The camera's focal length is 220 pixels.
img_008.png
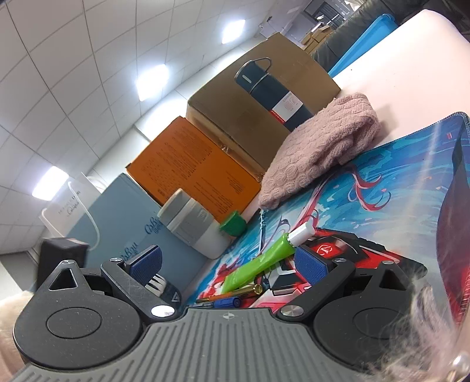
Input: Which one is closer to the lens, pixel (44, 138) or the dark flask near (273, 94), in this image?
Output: the dark flask near (273, 94)
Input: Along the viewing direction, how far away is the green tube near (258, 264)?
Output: 232 millimetres
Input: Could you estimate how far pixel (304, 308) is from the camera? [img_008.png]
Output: 58 millimetres
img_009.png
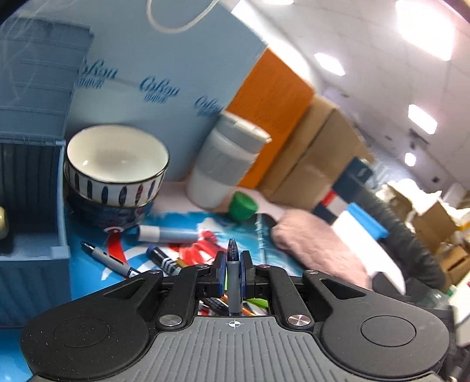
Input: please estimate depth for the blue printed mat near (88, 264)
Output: 160 millimetres
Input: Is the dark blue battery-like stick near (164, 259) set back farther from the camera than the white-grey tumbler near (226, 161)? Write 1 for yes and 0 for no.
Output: 0
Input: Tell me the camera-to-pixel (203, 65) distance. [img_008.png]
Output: 4263 millimetres
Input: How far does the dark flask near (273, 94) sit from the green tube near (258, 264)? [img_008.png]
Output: 328 millimetres
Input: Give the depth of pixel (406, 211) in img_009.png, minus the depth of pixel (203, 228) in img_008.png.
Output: 921 millimetres
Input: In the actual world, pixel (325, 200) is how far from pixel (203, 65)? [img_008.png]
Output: 4997 millimetres
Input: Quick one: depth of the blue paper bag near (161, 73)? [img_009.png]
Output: 204 millimetres
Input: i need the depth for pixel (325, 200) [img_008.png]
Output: 240 millimetres
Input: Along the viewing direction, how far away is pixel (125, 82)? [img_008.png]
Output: 2574 millimetres
